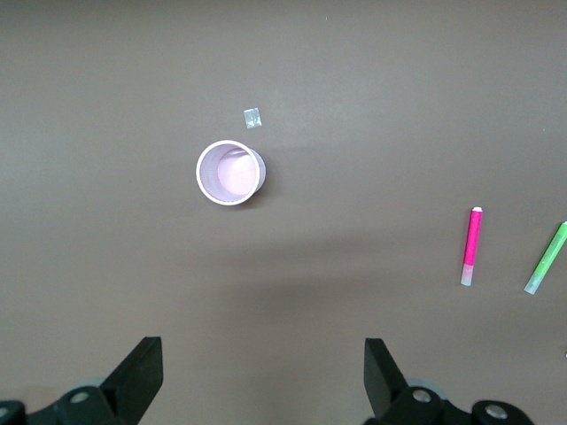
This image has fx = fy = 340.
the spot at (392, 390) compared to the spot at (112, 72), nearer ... the spot at (392, 390)
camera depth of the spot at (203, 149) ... 56 centimetres
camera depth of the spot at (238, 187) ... 56 centimetres
